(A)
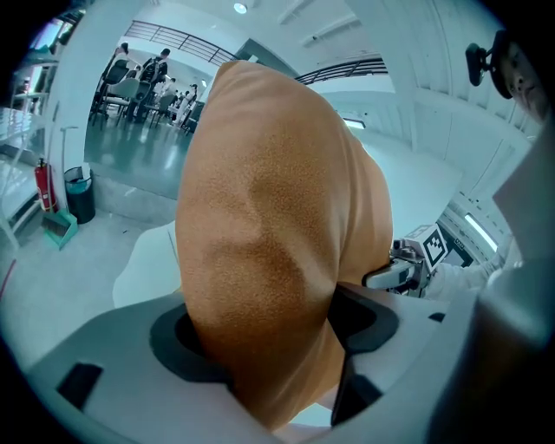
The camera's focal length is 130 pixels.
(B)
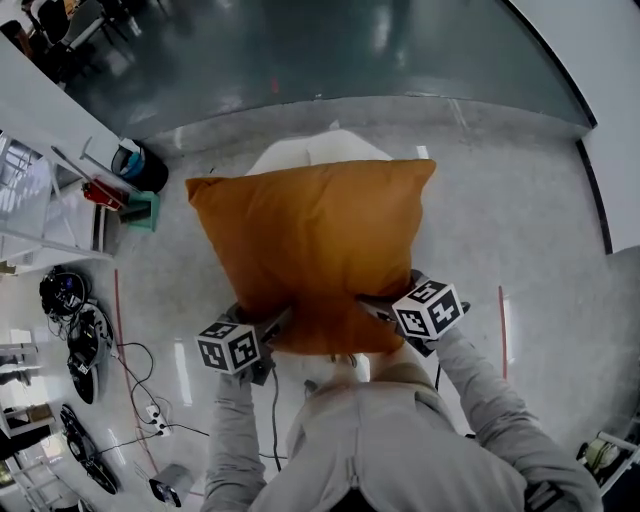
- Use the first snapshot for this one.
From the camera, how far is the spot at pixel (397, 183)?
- 6.6 ft
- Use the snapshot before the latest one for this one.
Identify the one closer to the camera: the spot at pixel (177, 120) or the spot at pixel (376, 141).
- the spot at pixel (376, 141)
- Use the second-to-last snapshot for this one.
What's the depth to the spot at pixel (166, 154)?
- 4.2 ft
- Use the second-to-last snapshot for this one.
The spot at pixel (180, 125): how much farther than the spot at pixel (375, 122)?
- 3.8 ft
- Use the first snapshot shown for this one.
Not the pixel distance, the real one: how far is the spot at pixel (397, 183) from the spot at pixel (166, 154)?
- 12.8 ft
